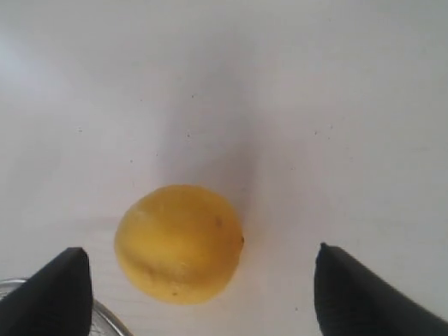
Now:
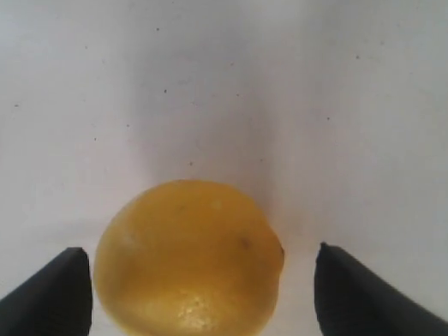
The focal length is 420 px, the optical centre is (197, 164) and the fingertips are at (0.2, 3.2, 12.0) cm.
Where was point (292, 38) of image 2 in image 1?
[276, 113]
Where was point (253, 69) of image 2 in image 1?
[248, 128]
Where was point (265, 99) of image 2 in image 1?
[252, 149]
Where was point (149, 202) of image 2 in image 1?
[160, 193]
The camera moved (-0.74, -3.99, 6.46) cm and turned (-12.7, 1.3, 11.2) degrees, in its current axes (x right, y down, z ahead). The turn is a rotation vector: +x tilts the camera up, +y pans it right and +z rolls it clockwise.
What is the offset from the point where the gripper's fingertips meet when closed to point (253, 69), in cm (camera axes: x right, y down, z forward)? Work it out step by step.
Match in image 1: (248, 128)
Lens distortion: small
With the camera's turn undone = (248, 128) rotated by (12.7, -1.3, -11.2) degrees = (223, 23)
Disparity in y = 23 - 69 = -46 px
Pixels from centre = 23 - 164 = -141 px
Depth = (focal length × move down - pixels from centre × move ahead) / disparity = (420 × (-3.99) - (-141) × 6.46) / (-46) = (-1675.8 - (-910.86)) / (-46) = -764.94 / (-46) = 16.6 cm
Right of the camera = (x - centre x) × depth / focal length = (253 - 197) × 16.6 / 420 = 2.2 cm
Down from the camera = (y - centre y) × depth / focal length = (69 - 164) × 16.6 / 420 = -3.8 cm
Offset = (right, down, depth) - fingertips = (2.2, -3.8, 16.6) - (0.2, 3.2, 12.0) = (2.0, -7.0, 4.6) cm
Between the fingers? no
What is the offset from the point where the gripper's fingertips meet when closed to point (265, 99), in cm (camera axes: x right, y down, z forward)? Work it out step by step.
Match in image 1: (252, 149)
Lens distortion: small
With the camera's turn undone = (252, 149) rotated by (12.7, -1.3, -11.2) degrees = (231, 44)
Disparity in y = 44 - 99 = -55 px
Pixels from centre = 44 - 164 = -120 px
Depth = (focal length × move down - pixels from centre × move ahead) / disparity = (420 × (-3.99) - (-120) × 6.46) / (-55) = (-1675.8 - (-775.2)) / (-55) = -900.6 / (-55) = 16.4 cm
Right of the camera = (x - centre x) × depth / focal length = (265 - 197) × 16.4 / 420 = 2.7 cm
Down from the camera = (y - centre y) × depth / focal length = (99 - 164) × 16.4 / 420 = -2.5 cm
Offset = (right, down, depth) - fingertips = (2.7, -2.5, 16.4) - (0.2, 3.2, 12.0) = (2.5, -5.7, 4.4) cm
Between the fingers? no
